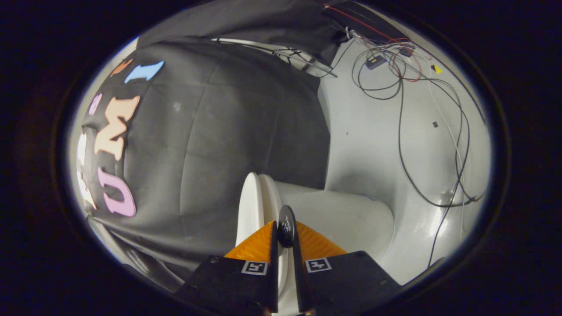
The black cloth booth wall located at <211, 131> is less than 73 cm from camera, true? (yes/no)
yes
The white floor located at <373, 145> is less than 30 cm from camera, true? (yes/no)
no
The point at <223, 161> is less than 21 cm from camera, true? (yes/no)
no
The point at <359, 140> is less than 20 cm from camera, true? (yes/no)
no
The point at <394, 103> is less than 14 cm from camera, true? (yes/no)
no
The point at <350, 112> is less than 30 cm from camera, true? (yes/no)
no
